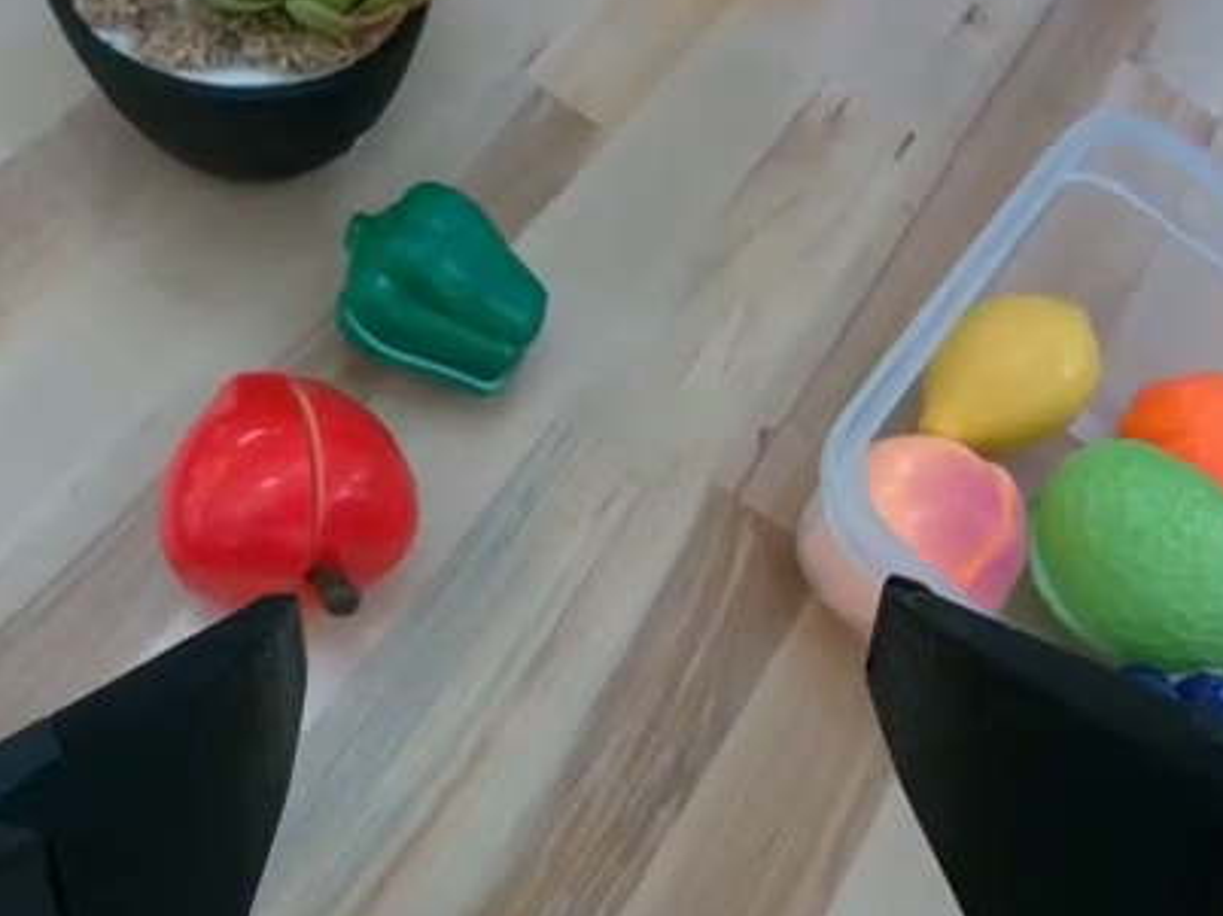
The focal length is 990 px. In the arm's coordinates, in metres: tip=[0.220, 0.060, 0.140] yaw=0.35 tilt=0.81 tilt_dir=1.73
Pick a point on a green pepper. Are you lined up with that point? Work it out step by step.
Green pepper: at (442, 299)
Going straight down, the gripper lands at: (416, 791)
Offset right in the picture ≈ -0.002 m
Offset up in the picture ≈ 0.116 m
Picture right, in the arm's axes = (cos(yaw), sin(yaw)) = (cos(0.35), sin(0.35)) = (0.939, 0.343)
Picture up, in the arm's axes = (-sin(yaw), cos(yaw)) = (-0.343, 0.939)
Move = offset right * picture right + offset up * picture up = -0.002 * (0.939, 0.343) + 0.116 * (-0.343, 0.939) = (-0.042, 0.108) m
Target = tip + move = (0.220, 0.060) + (-0.042, 0.108) = (0.178, 0.168) m
Distance to move = sqrt((-0.042)^2 + 0.108^2) = 0.116 m
Lined up (within 0.02 m)? 0.116 >= 0.02, so no
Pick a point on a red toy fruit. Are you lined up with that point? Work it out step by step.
Red toy fruit: at (287, 515)
Going straight down, the gripper lands at: (416, 791)
Offset right in the picture ≈ -0.036 m
Offset up in the picture ≈ 0.050 m
Picture right, in the arm's axes = (cos(yaw), sin(yaw)) = (cos(0.35), sin(0.35)) = (0.939, 0.343)
Picture up, in the arm's axes = (-sin(yaw), cos(yaw)) = (-0.343, 0.939)
Move = offset right * picture right + offset up * picture up = -0.036 * (0.939, 0.343) + 0.050 * (-0.343, 0.939) = (-0.051, 0.035) m
Target = tip + move = (0.220, 0.060) + (-0.051, 0.035) = (0.169, 0.095) m
Distance to move = sqrt((-0.051)^2 + 0.035^2) = 0.062 m
Lined up (within 0.02 m)? 0.062 >= 0.02, so no
